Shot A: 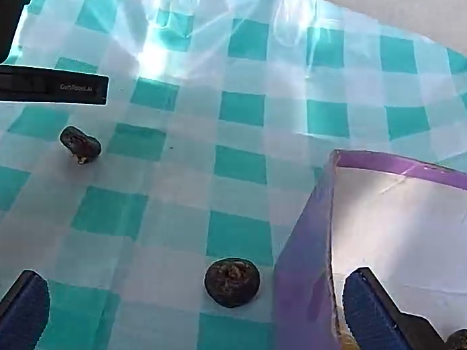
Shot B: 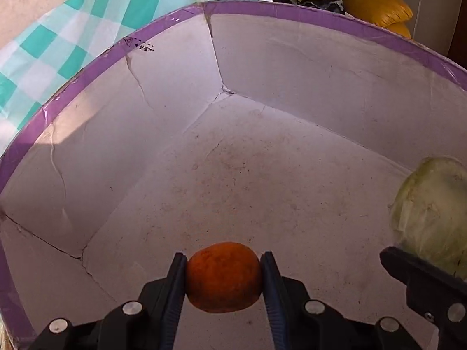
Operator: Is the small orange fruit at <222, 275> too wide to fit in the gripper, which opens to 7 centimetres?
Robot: No
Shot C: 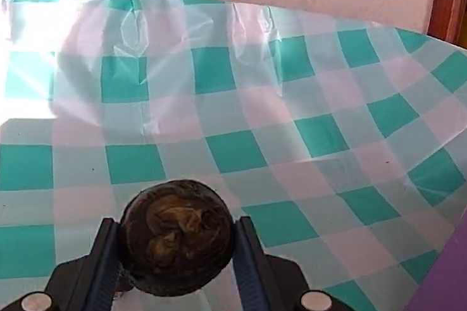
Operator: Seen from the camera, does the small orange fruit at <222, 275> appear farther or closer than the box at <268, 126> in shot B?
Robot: closer
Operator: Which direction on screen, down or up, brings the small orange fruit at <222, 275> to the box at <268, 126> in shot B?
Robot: up
